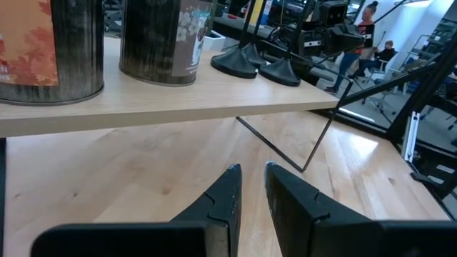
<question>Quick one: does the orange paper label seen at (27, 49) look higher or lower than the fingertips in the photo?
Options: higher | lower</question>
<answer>higher</answer>
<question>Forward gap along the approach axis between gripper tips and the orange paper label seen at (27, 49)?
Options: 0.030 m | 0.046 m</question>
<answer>0.030 m</answer>
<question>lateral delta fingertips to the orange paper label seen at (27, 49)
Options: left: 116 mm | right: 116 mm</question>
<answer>left: 116 mm</answer>
